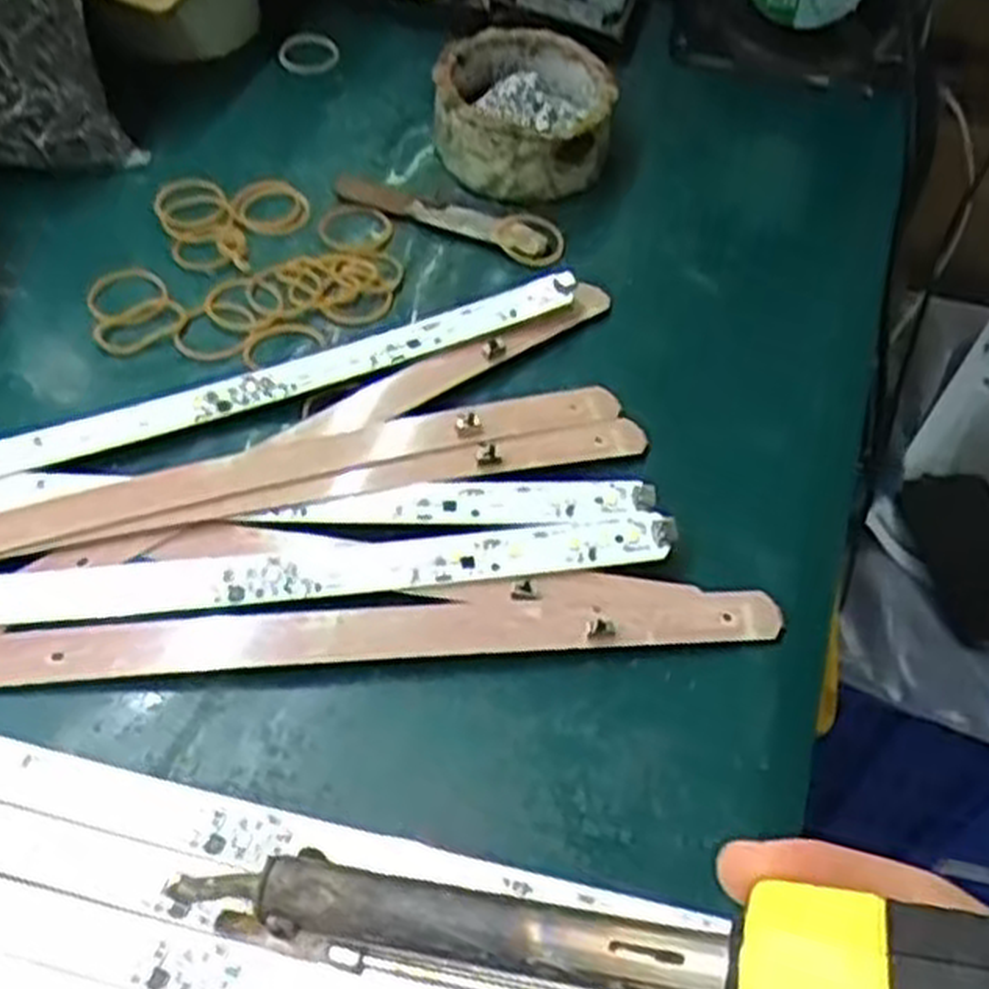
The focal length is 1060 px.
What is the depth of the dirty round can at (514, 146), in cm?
49.9
